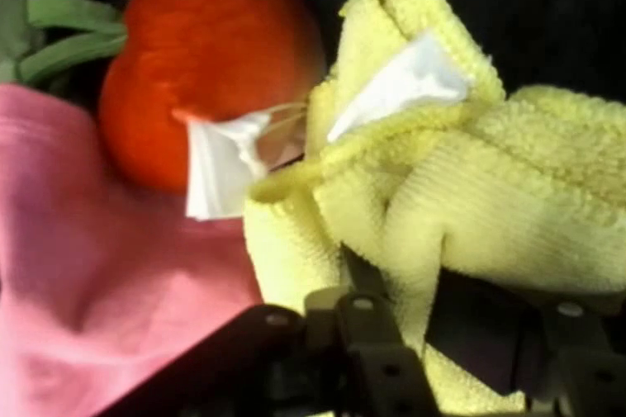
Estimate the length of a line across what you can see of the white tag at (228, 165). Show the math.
Real span ≈ 2.6 cm
Opposite edges: (228, 217), (229, 122)
Span in the image = √((229 - 228)² + (217 - 122)²) = 95 px
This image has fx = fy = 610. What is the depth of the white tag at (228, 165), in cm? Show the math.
Depth = focal length · real span / span in the image = 610 · 2.6 / 95 = 16.7 cm
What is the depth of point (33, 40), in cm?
20.8
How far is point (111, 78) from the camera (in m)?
0.185
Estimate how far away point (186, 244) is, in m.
0.179
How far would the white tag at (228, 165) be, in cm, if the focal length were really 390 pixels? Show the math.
Depth = focal length · real span / span in the image = 390 · 2.6 / 95 = 10.7 cm
